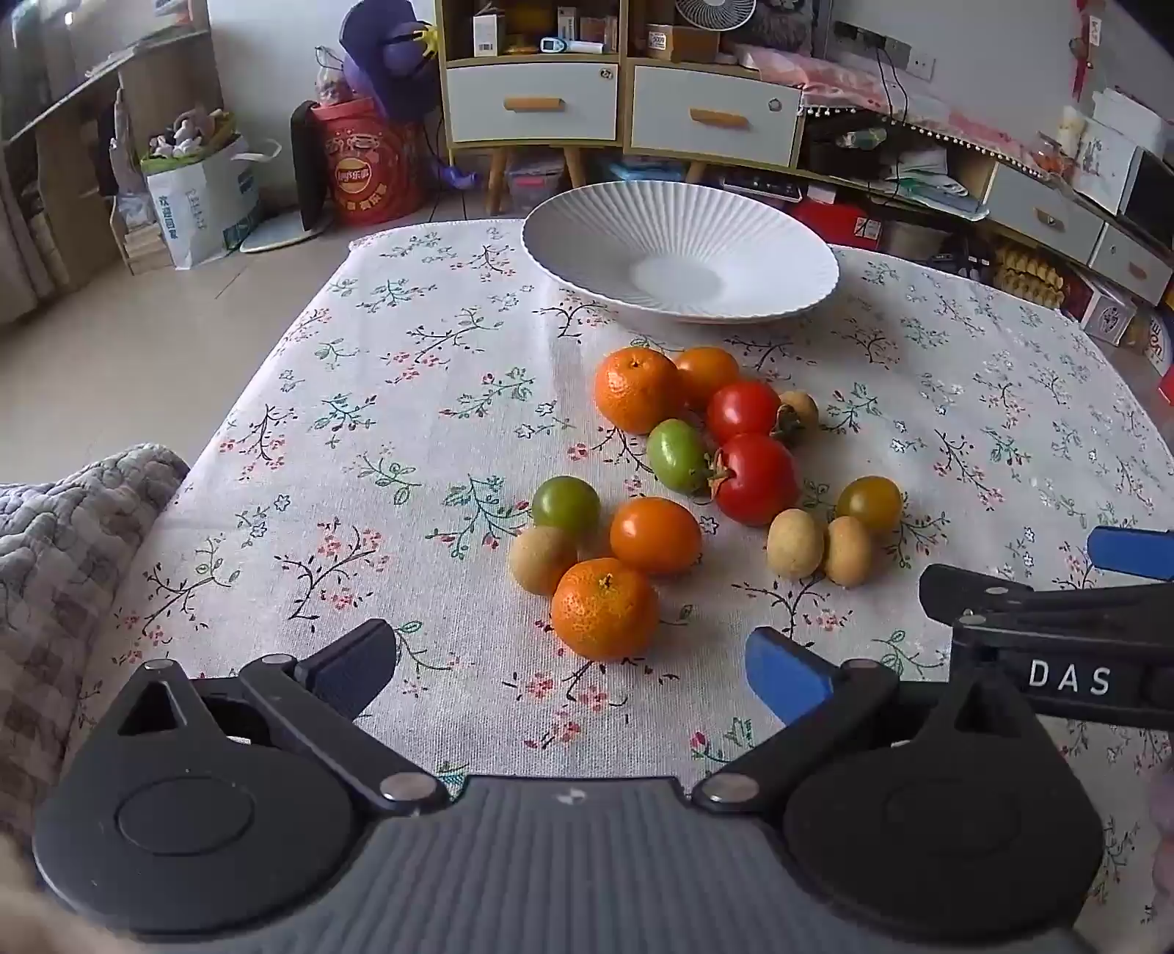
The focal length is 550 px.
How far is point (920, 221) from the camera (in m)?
1.016
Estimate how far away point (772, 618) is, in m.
0.202
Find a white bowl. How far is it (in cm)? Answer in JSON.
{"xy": [690, 253], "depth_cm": 36.5}
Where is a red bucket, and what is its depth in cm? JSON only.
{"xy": [373, 157], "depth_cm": 103.7}
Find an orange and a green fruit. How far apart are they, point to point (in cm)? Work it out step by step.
Orange: at (605, 610), depth ≈ 17.6 cm
Green fruit: at (564, 501), depth ≈ 21.3 cm
Gap in the image plane ≈ 3.8 cm
Depth gap = 21.3 - 17.6 = 3.7 cm
Total distance = √(gap in the image plane² + depth gap²) = √(3.8² + 3.7²) = 5.3 cm
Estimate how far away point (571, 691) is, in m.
0.185
